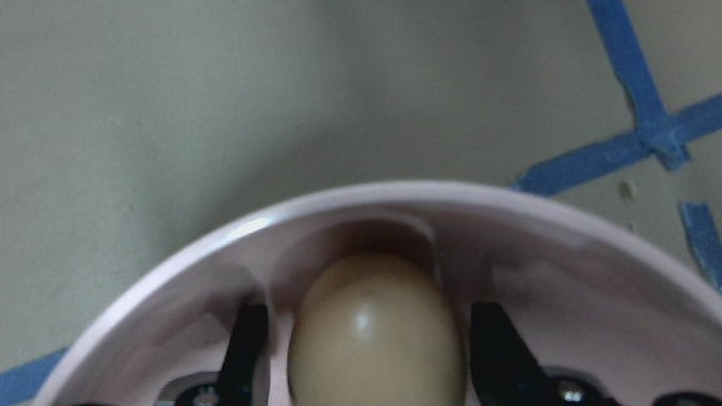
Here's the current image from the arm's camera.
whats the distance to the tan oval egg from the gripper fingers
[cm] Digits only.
2.4
